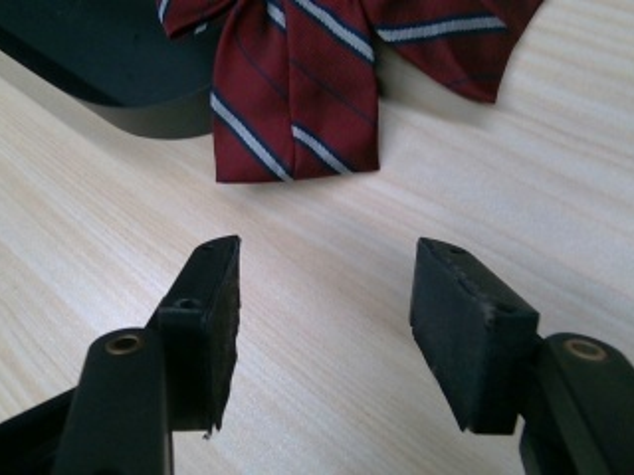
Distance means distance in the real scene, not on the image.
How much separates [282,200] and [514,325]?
11.7cm

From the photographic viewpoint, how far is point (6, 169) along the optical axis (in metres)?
0.21

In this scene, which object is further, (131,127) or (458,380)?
(131,127)

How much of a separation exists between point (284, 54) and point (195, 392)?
12.3 centimetres

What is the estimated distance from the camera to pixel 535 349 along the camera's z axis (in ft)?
0.24

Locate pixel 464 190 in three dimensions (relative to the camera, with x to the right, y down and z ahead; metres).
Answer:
(0.053, -0.017, 0.160)

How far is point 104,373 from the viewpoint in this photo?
2.34 inches

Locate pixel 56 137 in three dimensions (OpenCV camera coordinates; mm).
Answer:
(-133, -51, 210)

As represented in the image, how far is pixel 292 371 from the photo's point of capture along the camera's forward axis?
15.8cm

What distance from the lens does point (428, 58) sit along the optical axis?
15.4 cm

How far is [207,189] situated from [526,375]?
14.4 cm

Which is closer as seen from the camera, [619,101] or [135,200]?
[619,101]

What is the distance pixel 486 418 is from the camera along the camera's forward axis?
0.08 m

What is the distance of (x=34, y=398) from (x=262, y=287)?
0.377 feet

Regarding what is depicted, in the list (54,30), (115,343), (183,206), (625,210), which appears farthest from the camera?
(54,30)

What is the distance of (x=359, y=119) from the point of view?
0.524 feet

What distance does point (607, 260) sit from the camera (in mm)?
145

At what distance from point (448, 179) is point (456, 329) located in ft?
0.30

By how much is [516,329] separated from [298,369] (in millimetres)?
101

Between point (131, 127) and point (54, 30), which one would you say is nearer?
point (131, 127)

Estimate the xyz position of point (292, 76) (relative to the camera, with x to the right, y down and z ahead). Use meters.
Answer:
(-0.009, -0.058, 0.153)

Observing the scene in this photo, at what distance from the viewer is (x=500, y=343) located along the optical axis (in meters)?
0.07

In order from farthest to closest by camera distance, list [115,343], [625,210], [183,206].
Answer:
[183,206], [625,210], [115,343]
